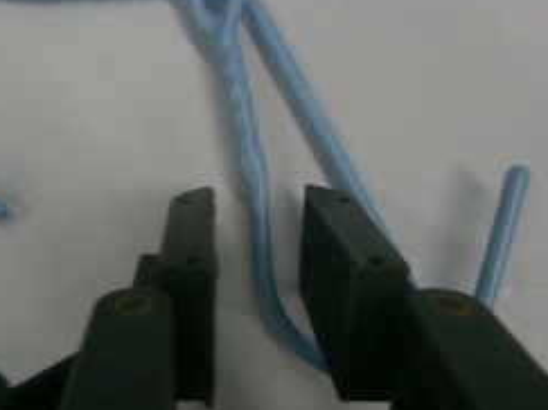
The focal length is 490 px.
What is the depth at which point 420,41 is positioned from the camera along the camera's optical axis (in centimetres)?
12.2

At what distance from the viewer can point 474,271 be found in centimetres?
11.8

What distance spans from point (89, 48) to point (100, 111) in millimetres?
16

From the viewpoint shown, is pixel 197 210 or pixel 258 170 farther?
pixel 258 170

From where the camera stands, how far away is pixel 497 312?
0.118m

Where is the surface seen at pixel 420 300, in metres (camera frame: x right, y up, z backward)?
(0.020, -0.013, -0.071)

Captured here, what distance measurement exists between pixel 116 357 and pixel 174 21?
0.284ft

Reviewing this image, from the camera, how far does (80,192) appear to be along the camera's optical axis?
4.38 inches

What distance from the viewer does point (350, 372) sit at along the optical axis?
2.99 inches

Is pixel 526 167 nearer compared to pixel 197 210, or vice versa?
pixel 197 210

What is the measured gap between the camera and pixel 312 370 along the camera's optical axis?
113 millimetres

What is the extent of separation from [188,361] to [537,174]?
94 mm

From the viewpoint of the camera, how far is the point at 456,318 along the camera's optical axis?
0.068m

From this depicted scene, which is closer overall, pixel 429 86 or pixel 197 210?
pixel 197 210

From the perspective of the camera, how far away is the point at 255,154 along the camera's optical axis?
0.115 m

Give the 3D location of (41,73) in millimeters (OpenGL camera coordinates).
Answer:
(-56, 32, -112)

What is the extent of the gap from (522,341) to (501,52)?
0.221 feet

